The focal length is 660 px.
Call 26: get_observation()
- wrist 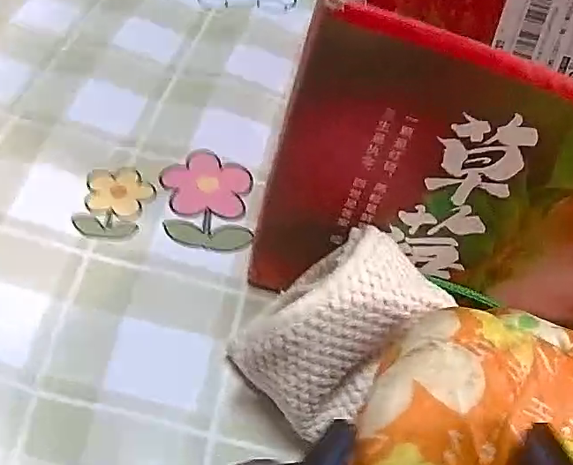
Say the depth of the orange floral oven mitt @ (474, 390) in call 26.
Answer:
14.6 cm.
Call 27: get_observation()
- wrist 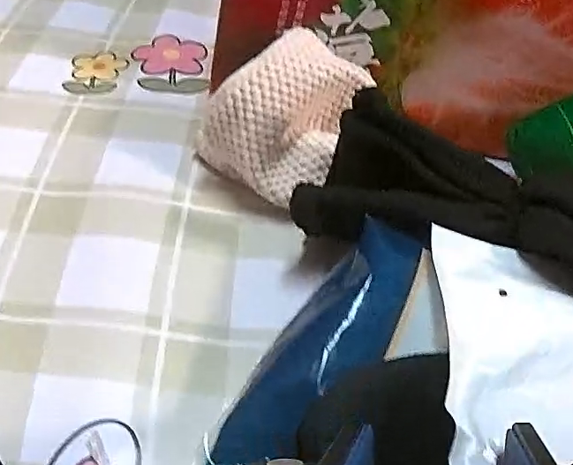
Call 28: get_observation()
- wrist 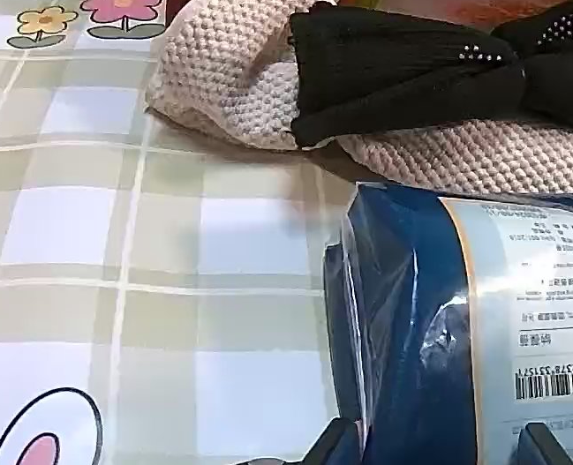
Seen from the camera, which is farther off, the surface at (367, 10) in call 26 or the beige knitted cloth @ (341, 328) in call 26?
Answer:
The beige knitted cloth @ (341, 328) in call 26.
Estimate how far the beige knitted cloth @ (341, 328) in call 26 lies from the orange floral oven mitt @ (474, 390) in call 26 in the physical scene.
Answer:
5.9 cm.
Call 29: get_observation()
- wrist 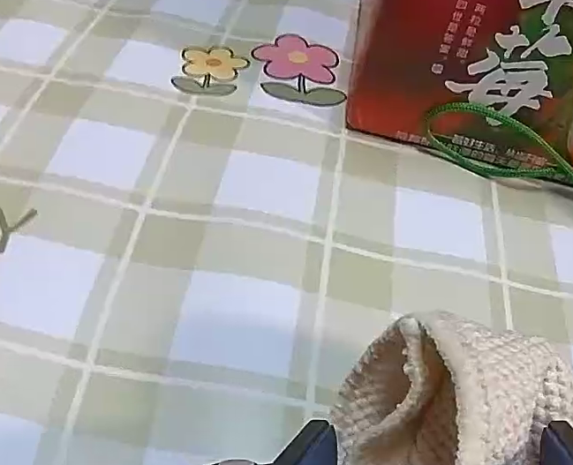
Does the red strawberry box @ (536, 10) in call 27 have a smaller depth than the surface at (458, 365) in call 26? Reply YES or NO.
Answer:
NO.
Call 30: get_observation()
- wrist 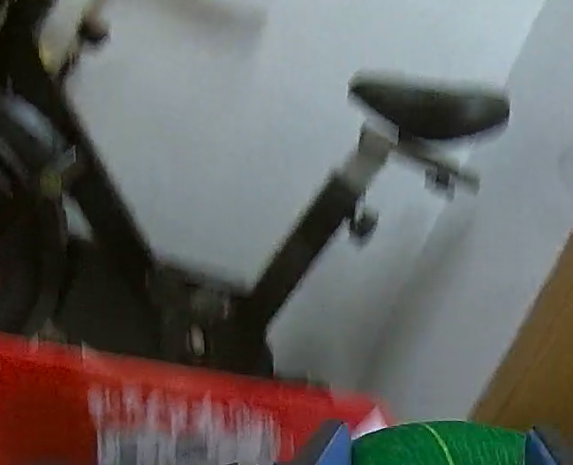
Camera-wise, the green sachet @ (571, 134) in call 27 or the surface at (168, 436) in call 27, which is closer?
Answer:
The surface at (168, 436) in call 27.
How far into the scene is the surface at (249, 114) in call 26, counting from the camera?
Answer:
33.0 cm.
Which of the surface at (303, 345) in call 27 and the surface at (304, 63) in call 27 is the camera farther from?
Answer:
The surface at (304, 63) in call 27.
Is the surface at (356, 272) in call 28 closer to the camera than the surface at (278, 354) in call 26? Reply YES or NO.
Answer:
YES.
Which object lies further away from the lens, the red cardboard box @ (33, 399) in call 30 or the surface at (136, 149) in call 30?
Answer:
The surface at (136, 149) in call 30.
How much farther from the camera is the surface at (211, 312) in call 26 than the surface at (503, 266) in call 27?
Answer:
4.5 cm.
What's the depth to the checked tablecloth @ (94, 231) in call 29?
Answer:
21.7 cm.
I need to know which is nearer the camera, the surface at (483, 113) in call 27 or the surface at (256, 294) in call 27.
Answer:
The surface at (256, 294) in call 27.
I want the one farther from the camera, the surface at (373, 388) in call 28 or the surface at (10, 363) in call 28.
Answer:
The surface at (10, 363) in call 28.
